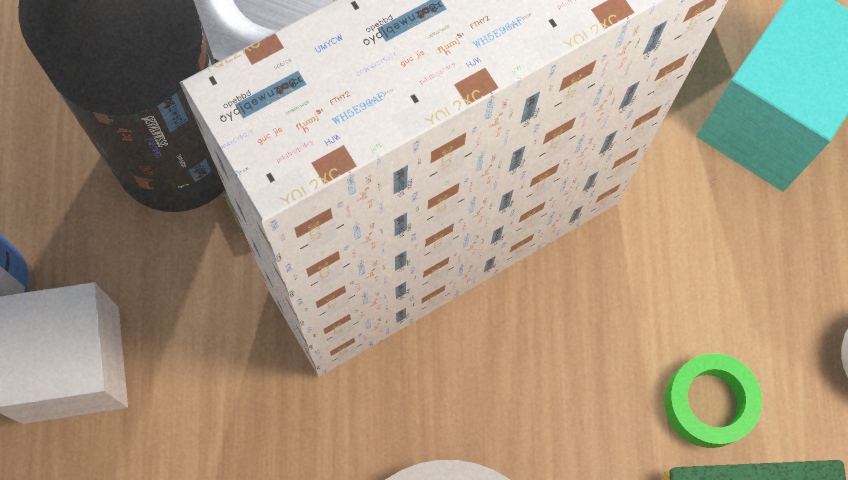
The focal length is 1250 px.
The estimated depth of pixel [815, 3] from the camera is twenty-six inches.
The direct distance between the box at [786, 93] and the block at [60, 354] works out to sixteen inches.
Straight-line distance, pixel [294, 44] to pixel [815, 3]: fourteen inches.
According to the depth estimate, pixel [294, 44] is seventeen inches from the camera.
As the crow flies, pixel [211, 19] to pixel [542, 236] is nine inches.
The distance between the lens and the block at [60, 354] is twenty-five inches.
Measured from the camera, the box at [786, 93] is twenty-six inches away.
